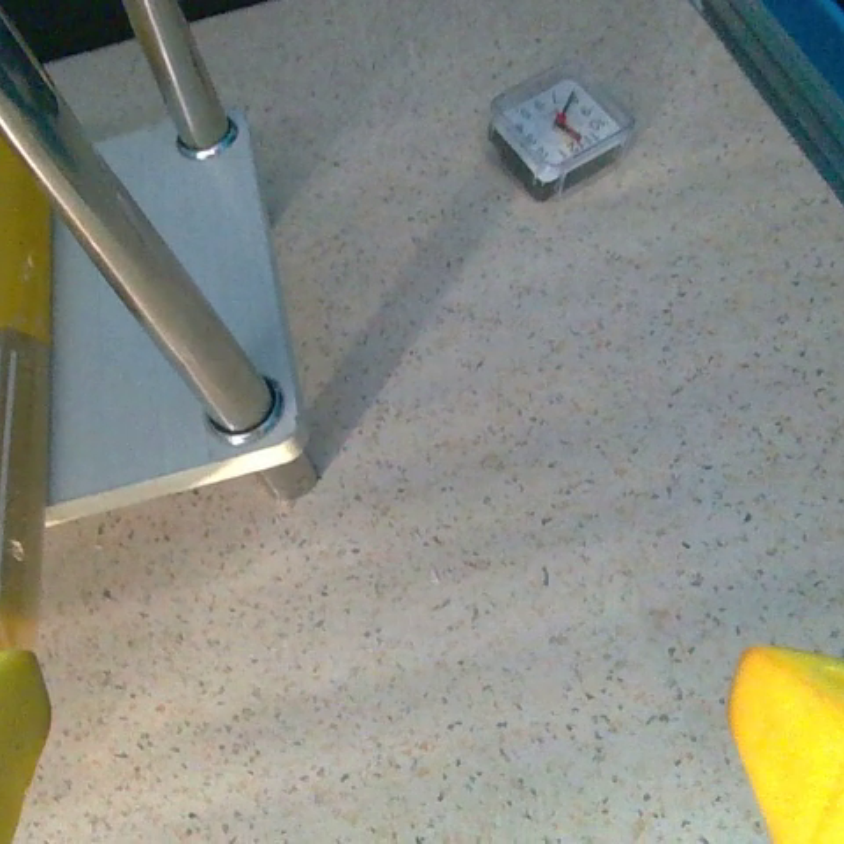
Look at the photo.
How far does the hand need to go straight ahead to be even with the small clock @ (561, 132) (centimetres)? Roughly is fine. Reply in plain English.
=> The gripper's remaining advance to be level with the small clock @ (561, 132) is 33 cm.
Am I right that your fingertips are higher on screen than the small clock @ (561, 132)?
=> No.
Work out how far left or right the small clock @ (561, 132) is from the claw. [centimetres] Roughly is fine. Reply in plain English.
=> The horizontal offset in the image from the tool tip to the small clock @ (561, 132) is 10 cm right.
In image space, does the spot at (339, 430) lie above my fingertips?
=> Yes.
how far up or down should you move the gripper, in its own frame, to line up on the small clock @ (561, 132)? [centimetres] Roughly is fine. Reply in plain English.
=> The TCP, moving up or down in the gripper's frame to center on the small clock @ (561, 132), needs to go 5 cm up.
